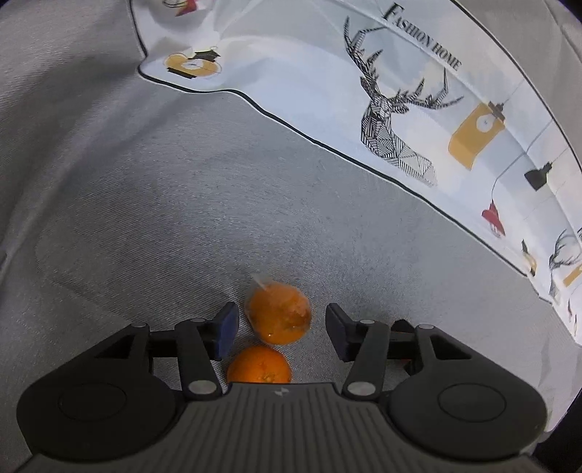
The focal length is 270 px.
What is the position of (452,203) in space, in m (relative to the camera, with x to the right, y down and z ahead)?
(0.223, -0.053, 0.307)

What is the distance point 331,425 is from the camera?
0.048 meters

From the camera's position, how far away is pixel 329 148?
253mm

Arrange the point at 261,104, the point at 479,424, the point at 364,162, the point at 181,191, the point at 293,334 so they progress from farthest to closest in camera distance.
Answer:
the point at 364,162, the point at 261,104, the point at 181,191, the point at 293,334, the point at 479,424

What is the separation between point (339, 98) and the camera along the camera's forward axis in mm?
289

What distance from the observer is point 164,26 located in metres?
0.173

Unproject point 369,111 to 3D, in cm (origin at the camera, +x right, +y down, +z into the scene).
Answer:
(10.8, -16.7, 30.1)

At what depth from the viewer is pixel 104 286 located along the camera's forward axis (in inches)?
5.70

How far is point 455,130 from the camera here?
0.322 metres

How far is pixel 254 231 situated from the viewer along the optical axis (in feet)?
0.644

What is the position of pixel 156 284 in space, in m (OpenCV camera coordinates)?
(-0.082, 0.026, 0.159)

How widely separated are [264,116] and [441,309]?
263 millimetres

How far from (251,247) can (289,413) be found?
5.76 inches

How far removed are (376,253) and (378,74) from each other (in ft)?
0.810

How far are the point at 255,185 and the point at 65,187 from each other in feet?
0.498

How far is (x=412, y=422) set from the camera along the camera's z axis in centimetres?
4.5

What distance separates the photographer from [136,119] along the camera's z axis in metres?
0.188

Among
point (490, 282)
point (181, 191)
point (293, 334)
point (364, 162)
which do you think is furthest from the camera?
point (490, 282)

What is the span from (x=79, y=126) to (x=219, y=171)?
0.441ft

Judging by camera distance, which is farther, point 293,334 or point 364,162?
point 364,162

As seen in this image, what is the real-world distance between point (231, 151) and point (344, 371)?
0.642 feet

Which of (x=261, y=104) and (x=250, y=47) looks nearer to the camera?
(x=261, y=104)

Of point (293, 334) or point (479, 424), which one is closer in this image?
point (479, 424)
